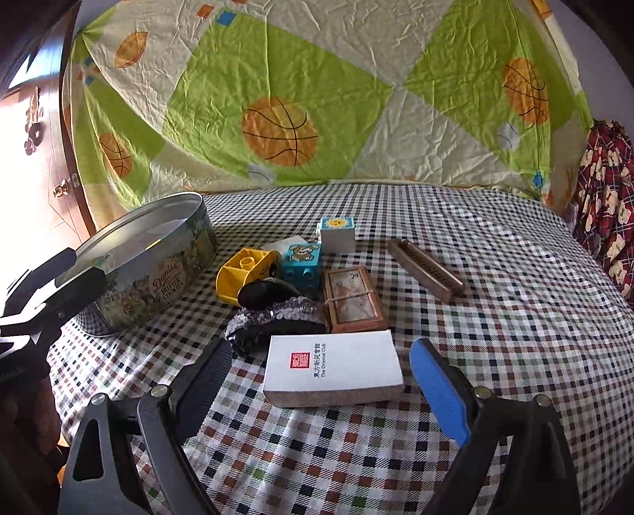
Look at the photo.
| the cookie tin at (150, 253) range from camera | 19.0cm |
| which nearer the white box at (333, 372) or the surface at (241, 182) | the white box at (333, 372) |
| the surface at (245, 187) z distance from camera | 53.8cm |
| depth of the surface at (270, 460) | 10.4cm |
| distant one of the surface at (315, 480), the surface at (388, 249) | the surface at (388, 249) |
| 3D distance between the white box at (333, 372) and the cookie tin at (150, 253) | 19.3cm |
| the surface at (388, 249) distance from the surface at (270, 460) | 23.2cm |
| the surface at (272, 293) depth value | 17.2cm |
